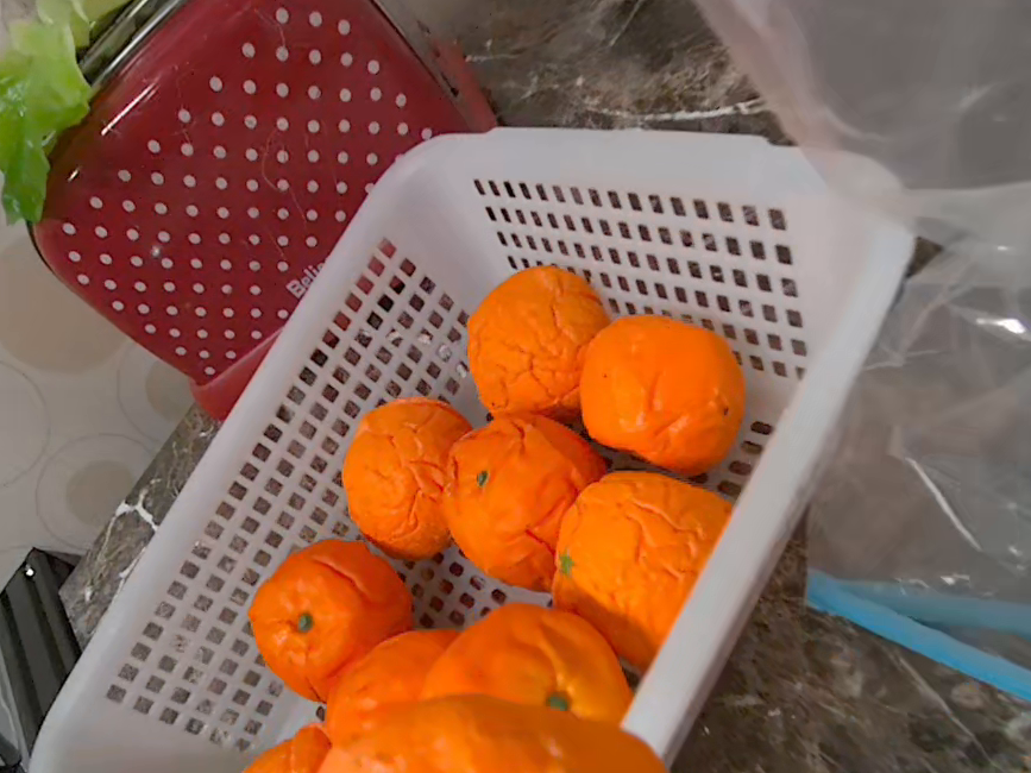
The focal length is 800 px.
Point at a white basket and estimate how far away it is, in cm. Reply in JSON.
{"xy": [702, 227], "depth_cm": 30.3}
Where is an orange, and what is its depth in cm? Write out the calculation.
Pixel: (662, 385)
Edge pixels: (582, 368), (743, 416)
Apparent size = sqrt((743 - 582)^2 + (416 - 368)^2) = 168 px
True size: about 6.5 cm
Distance from the camera = focal length * true size / apparent size = 800 * 6.5 / 168 = 31.0 cm
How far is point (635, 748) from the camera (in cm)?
8.7
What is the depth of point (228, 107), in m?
0.427
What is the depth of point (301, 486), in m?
0.408
